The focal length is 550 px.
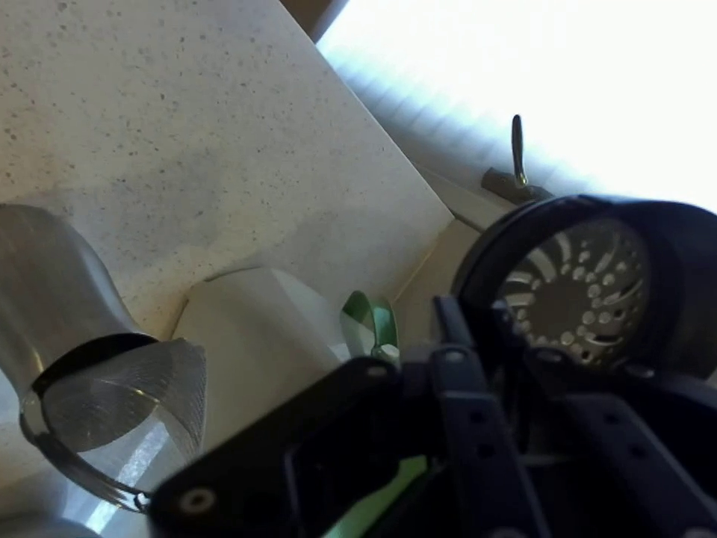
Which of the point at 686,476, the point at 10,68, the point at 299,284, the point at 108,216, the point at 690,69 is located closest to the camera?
the point at 686,476

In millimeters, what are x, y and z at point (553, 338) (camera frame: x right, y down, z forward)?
(71, 25, 198)

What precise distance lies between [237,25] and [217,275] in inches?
9.22

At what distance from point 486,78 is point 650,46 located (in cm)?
26.9

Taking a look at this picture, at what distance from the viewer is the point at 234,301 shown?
0.500 meters

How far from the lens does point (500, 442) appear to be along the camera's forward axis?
0.296 feet

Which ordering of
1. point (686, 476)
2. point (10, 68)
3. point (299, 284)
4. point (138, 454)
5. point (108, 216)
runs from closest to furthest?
point (686, 476)
point (138, 454)
point (10, 68)
point (108, 216)
point (299, 284)

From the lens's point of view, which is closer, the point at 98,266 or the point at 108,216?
the point at 98,266

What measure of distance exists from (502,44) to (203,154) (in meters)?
0.649

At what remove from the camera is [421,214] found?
752mm

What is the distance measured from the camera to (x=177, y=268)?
1.672ft

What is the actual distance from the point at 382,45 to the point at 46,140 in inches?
33.43

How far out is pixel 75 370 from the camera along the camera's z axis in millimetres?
274

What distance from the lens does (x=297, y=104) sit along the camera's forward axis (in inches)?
19.81

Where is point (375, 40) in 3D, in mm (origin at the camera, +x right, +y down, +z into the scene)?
(34, -461, 1109)

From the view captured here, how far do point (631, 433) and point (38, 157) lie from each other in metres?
0.403

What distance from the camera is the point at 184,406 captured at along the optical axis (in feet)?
0.914

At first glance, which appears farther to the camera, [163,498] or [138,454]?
[138,454]

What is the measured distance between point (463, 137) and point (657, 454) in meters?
0.961

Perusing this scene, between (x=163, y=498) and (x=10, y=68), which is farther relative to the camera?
(x=10, y=68)

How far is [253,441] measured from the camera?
0.097 meters

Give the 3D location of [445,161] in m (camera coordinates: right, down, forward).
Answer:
(0.164, -0.202, 1.030)

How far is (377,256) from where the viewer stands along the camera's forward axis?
734 millimetres
